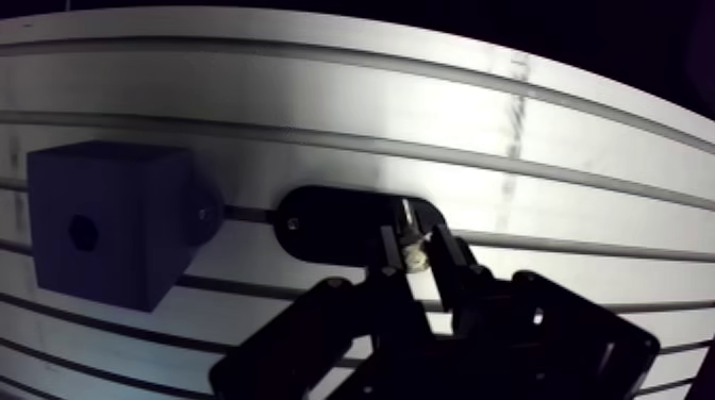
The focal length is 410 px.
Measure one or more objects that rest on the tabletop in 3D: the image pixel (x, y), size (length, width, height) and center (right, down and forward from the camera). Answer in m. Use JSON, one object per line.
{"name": "purple box with hole", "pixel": [110, 223], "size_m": [0.078, 0.075, 0.071], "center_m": [-0.132, 0.006, 0.199]}

